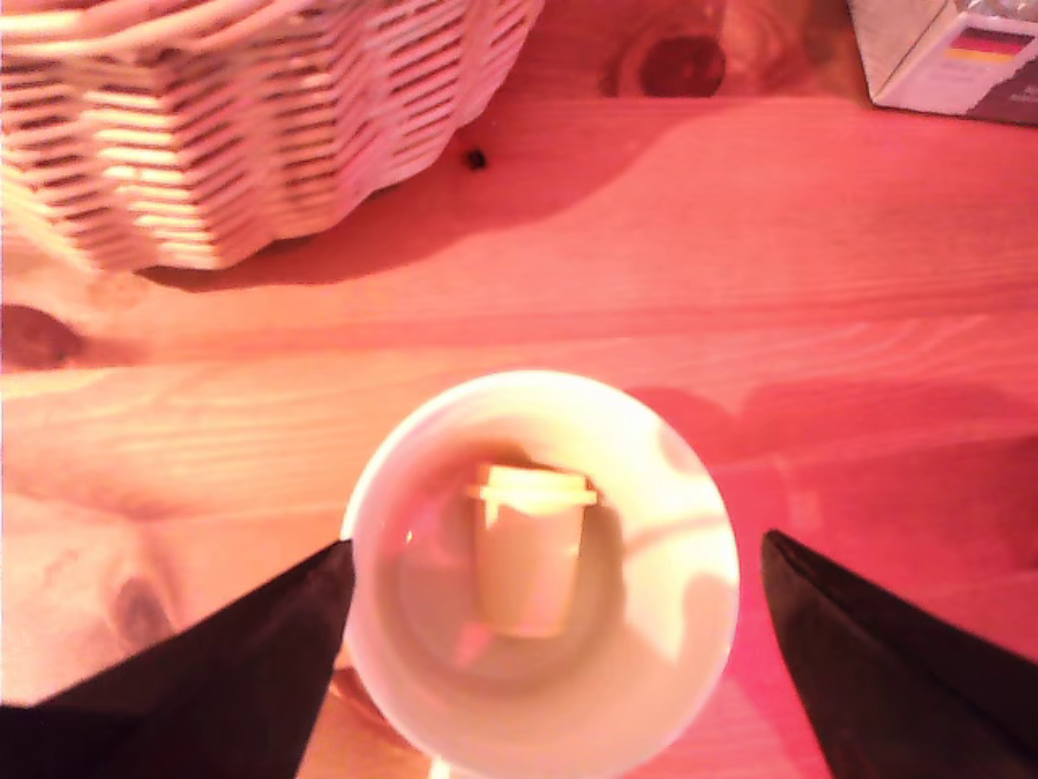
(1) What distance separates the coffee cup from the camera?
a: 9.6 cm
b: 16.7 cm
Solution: b
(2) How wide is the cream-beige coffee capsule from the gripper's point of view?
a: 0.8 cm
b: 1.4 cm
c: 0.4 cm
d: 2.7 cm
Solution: d
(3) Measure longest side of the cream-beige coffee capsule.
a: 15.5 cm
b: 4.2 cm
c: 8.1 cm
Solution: b
